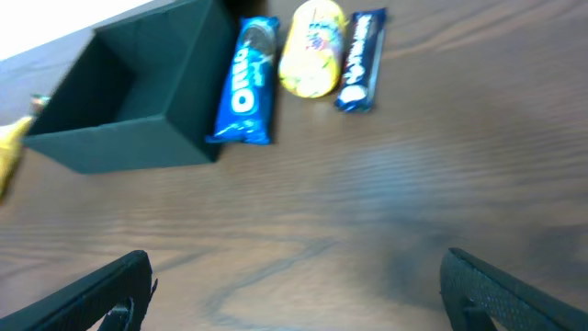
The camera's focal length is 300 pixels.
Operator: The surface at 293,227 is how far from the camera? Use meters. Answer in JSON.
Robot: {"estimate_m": 0.243}
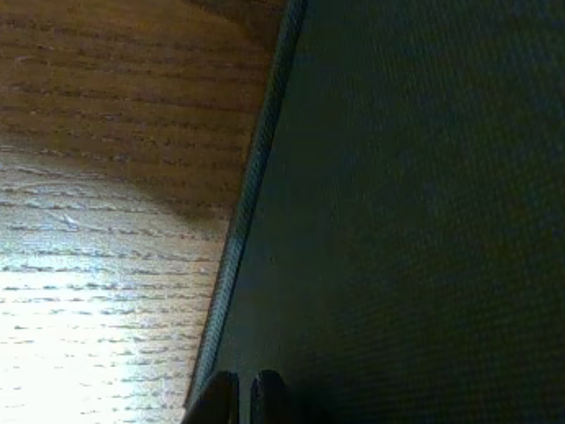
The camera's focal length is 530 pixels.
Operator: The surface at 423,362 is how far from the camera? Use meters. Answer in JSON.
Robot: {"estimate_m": 0.068}
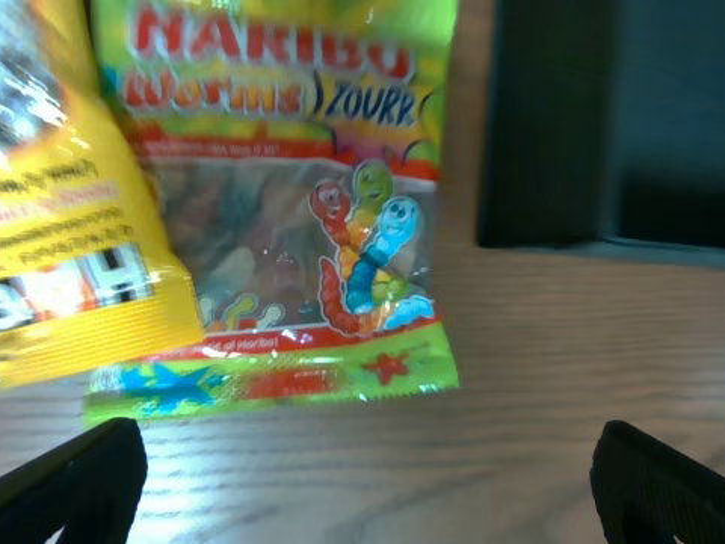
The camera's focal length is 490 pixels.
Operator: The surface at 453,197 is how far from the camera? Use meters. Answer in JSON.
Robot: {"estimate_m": 0.229}
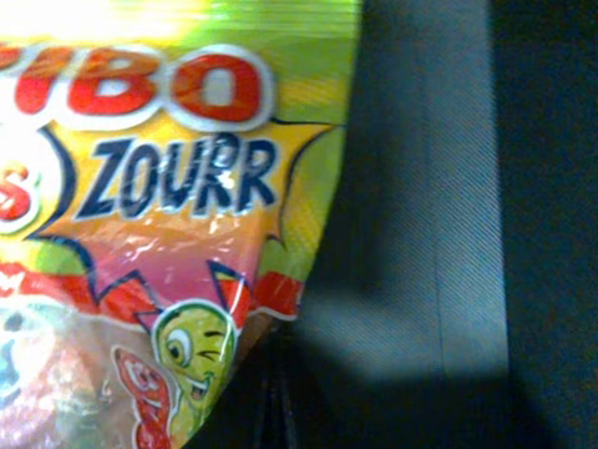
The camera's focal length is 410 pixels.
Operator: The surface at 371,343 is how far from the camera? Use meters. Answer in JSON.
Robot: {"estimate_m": 0.137}
